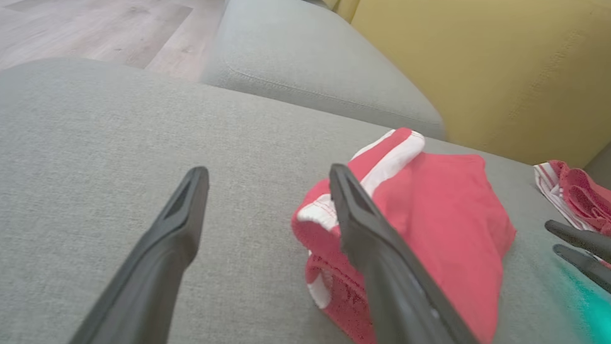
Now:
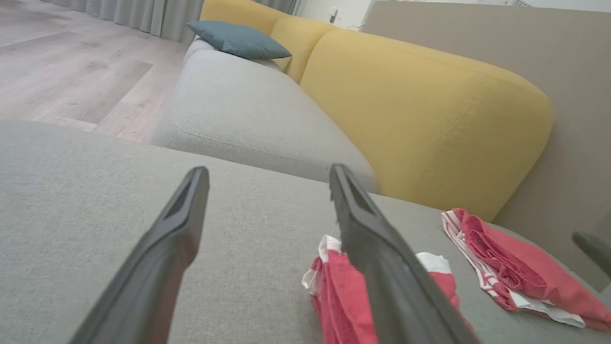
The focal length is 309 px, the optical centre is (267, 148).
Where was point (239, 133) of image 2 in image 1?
[293, 74]
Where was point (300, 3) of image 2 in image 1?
out of view
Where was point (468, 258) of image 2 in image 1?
[566, 215]
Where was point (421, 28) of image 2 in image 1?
out of view
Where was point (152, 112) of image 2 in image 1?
[195, 57]
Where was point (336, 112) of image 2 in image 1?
[394, 54]
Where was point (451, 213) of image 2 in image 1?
[546, 165]
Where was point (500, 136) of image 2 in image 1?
[603, 79]
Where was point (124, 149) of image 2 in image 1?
[178, 86]
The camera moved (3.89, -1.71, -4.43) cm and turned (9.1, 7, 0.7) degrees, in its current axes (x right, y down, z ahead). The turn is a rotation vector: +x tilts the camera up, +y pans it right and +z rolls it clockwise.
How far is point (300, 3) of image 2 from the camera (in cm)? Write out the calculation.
In image 1: out of view, so can't triangulate
Depth: about 334.9 cm
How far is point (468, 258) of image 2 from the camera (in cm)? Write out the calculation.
In image 1: (566, 215)
Lens distortion: too large to triangulate
Depth: about 43.9 cm
